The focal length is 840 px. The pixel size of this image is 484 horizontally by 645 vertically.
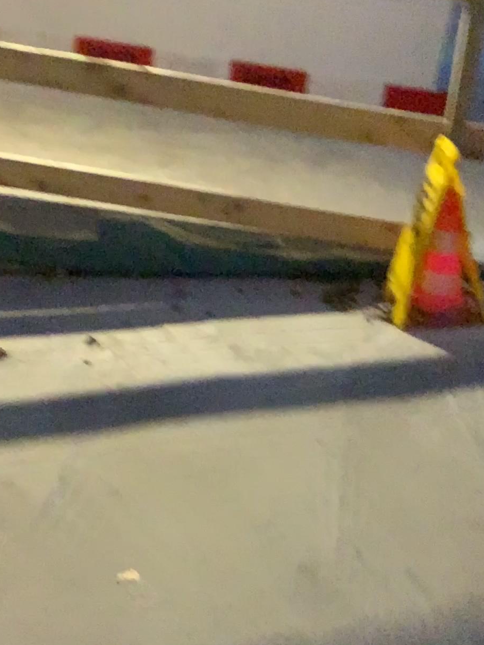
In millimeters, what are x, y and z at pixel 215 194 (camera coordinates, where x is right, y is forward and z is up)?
(-103, 3401, 509)

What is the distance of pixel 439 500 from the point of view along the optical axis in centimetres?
215

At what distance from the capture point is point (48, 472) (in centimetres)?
235

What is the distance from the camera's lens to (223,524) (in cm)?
210

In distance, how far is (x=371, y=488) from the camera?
220 centimetres

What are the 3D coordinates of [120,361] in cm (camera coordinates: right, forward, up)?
(-41, 287, -13)

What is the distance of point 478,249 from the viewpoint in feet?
11.7

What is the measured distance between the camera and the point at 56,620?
184cm

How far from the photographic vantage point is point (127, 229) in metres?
3.52

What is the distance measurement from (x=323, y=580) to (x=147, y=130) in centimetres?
300

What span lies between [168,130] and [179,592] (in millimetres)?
2992

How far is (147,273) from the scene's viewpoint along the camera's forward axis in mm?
3517

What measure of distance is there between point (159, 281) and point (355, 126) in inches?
38.6

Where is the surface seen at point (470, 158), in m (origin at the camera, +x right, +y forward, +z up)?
(1.17, 4.32, 0.84)

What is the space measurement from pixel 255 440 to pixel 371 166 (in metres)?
2.22

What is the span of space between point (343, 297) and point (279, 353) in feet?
1.68

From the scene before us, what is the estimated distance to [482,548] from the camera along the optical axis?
197 centimetres
